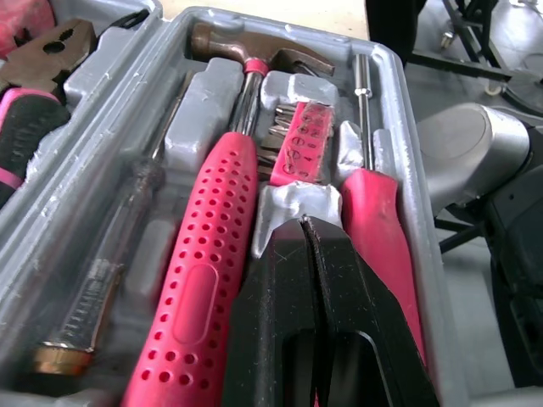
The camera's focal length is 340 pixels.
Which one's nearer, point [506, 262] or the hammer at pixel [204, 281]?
The hammer at pixel [204, 281].
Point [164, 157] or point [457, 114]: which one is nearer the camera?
Point [164, 157].
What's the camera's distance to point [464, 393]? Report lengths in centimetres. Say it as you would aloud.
Eight centimetres.
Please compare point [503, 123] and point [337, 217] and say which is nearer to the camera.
Point [337, 217].
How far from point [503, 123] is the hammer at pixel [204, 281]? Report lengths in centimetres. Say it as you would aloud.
Twenty-eight centimetres.
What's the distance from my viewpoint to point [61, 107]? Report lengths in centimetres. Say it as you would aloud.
Thirteen centimetres.
